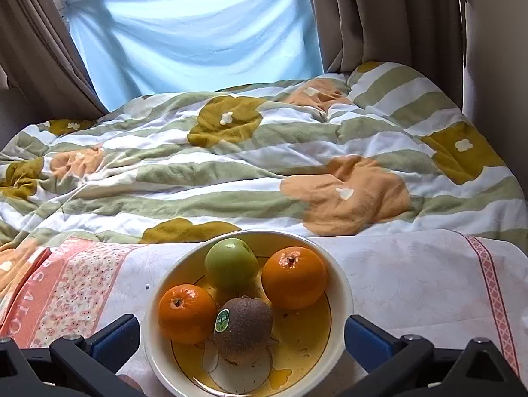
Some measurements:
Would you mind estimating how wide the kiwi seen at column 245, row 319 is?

~2.0 inches

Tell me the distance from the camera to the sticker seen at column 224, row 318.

~11.0 inches

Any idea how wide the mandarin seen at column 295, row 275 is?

~2.4 inches

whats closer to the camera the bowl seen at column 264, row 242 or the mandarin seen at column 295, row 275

the mandarin

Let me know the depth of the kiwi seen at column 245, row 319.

~10.6 inches

